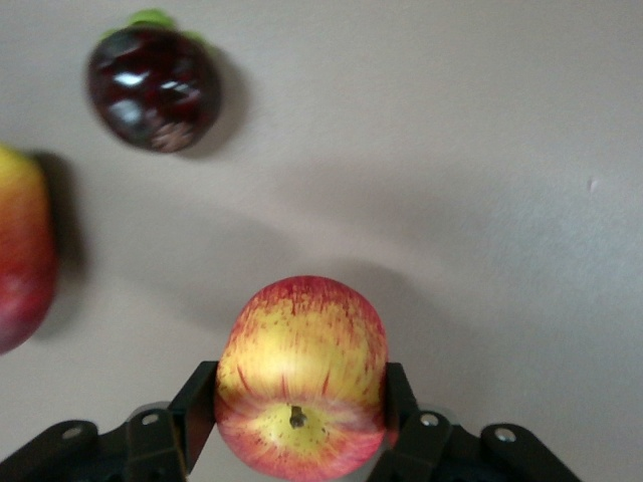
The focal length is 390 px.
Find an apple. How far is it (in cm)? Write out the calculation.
Location: (302, 369)
Edge pixels: (216, 375), (384, 382)
Apparent span = √((384 − 216)² + (382 − 375)²) = 168 px
True span ≈ 6.0 cm
Depth = focal length × true span ÷ apparent span = 390 × 6.0 ÷ 168 = 13.9 cm
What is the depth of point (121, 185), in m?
0.229
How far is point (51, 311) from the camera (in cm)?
25.1
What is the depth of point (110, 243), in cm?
23.8
